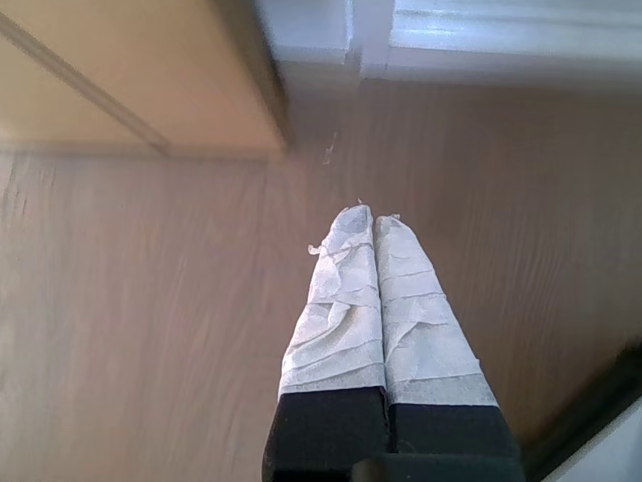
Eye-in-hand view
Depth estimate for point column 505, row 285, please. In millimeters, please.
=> 624 millimeters.
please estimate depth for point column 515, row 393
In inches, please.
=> 24.0 inches.
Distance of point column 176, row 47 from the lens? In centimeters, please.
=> 37.7 centimeters.
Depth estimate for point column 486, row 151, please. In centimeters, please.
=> 64.2 centimeters.
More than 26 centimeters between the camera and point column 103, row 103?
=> Yes.
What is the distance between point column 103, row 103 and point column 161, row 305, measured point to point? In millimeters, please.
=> 268 millimeters.
